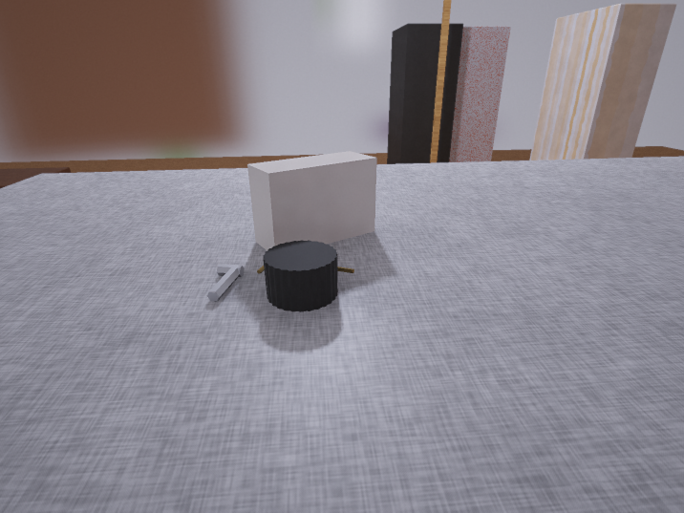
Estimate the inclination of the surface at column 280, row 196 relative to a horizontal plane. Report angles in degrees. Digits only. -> 90
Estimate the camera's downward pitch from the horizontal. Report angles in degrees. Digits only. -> 25
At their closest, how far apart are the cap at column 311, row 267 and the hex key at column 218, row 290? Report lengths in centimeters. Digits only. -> 2.7
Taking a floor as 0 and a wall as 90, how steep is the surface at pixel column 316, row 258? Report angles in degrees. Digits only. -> 0
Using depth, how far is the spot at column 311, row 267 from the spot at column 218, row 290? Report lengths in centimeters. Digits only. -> 6.9
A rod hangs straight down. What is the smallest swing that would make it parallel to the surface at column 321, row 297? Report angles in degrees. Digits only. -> 0
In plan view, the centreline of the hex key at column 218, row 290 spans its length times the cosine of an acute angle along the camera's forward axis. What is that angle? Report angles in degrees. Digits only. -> 9
